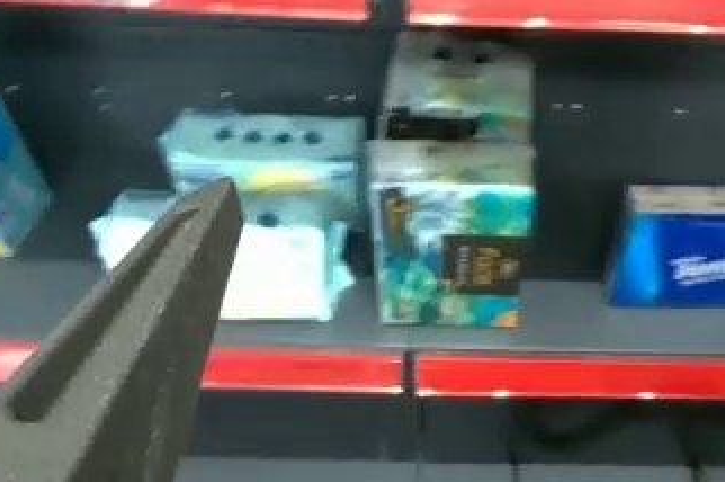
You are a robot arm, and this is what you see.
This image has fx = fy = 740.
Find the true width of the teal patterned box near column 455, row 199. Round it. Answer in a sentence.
To fit around the teal patterned box near column 455, row 199, the fingers should spread 13 cm.
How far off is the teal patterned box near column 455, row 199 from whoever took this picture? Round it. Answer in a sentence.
The teal patterned box near column 455, row 199 appears at a camera distance of 61 cm.
